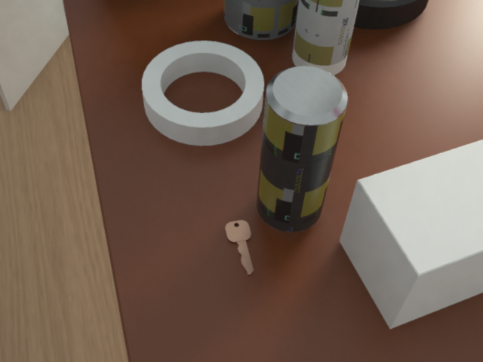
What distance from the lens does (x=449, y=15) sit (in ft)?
2.200

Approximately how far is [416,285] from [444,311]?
0.078 metres

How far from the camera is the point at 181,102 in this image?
584 millimetres

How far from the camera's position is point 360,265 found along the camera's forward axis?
0.473 meters

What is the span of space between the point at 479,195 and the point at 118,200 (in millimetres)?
275

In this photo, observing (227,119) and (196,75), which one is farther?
(196,75)

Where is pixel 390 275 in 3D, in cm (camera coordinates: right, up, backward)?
(10.1, -6.4, -42.9)

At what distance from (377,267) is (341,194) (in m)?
0.097

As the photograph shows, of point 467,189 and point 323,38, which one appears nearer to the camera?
point 467,189

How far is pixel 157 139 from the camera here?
55.6cm

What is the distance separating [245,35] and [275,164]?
23.2cm

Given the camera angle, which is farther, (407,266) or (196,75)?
(196,75)

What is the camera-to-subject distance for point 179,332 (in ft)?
1.476

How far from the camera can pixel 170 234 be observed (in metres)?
0.498

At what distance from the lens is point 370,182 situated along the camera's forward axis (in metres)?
0.433

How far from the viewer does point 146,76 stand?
56.8 cm

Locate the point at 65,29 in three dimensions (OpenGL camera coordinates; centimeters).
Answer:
(-54.6, 46.9, -196.9)

